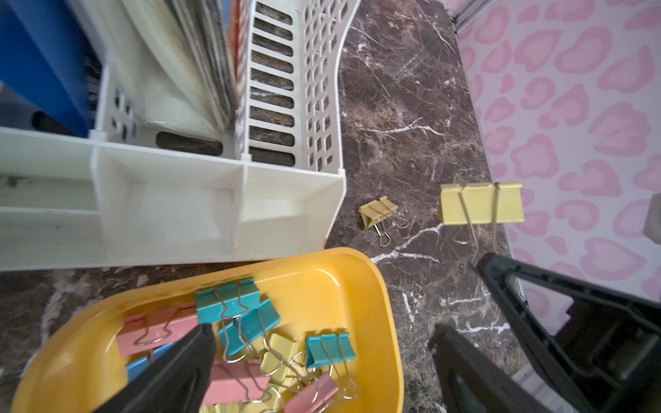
With respect to the fingertips, the binder clips at 250,322 shows up on the left side of the frame.
The gripper backs away from the pink clip at 157,328 by moving to the right.
